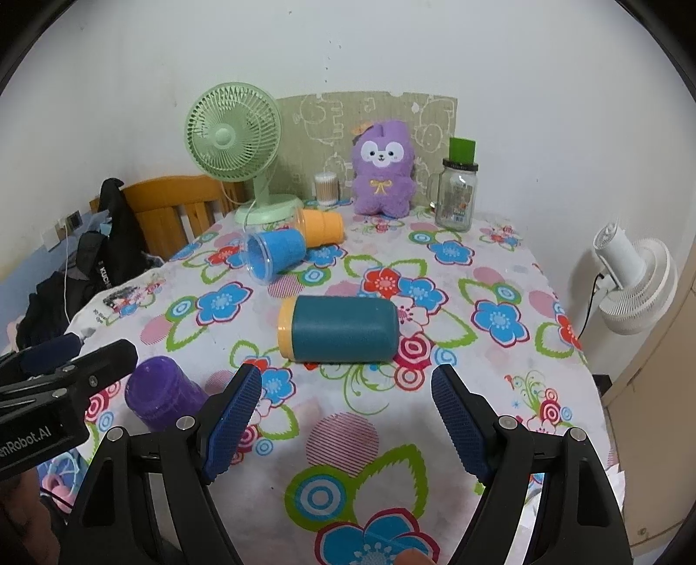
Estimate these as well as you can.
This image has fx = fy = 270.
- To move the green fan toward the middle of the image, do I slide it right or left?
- right
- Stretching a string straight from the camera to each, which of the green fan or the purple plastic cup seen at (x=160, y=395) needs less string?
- the purple plastic cup
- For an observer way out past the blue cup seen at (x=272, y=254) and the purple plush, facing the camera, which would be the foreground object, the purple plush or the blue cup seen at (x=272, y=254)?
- the purple plush
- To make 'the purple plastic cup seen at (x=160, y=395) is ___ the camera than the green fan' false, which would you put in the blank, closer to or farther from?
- farther from
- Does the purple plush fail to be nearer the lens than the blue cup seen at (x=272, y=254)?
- yes
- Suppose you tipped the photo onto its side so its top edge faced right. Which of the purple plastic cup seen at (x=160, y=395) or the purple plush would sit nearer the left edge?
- the purple plastic cup
